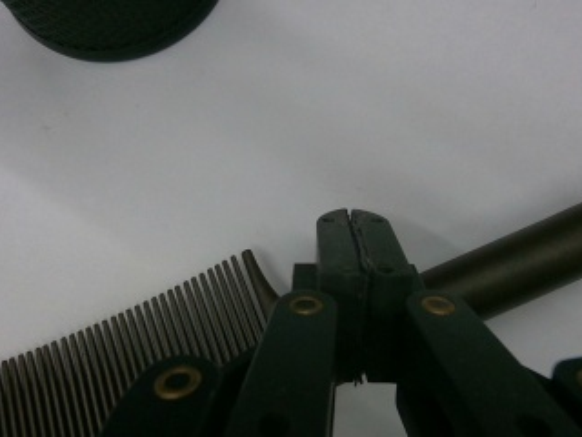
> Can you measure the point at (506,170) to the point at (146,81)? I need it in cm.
My estimate is 12.6 centimeters.
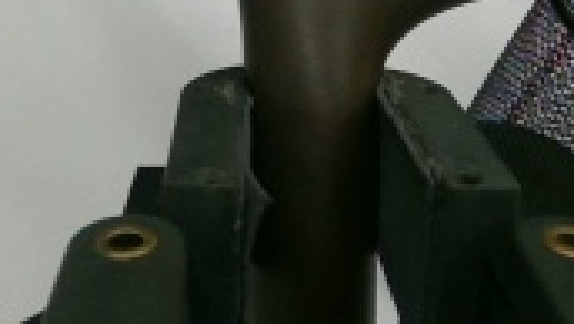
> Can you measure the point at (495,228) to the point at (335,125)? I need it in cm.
My estimate is 2.2 centimeters.
